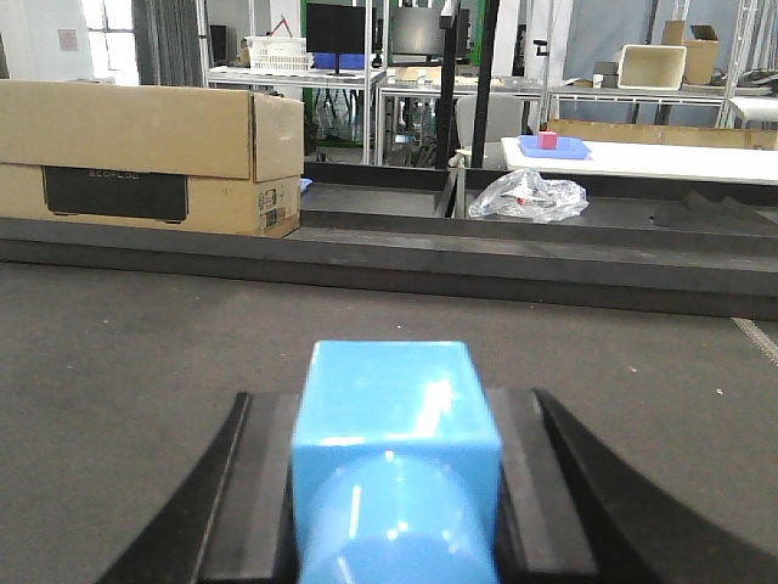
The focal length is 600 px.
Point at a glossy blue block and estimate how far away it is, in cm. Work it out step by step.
Pixel: (395, 443)
Endpoints: (292, 462), (499, 462)
Size in pixels = 499 - 292 = 207 px
Actual size ~ 3.0 cm
Depth = focal length * actual size / size in pixels = 600 * 3.0 / 207 = 8.7 cm
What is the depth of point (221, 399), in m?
0.667
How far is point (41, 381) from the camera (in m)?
0.694
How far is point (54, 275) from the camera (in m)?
0.963
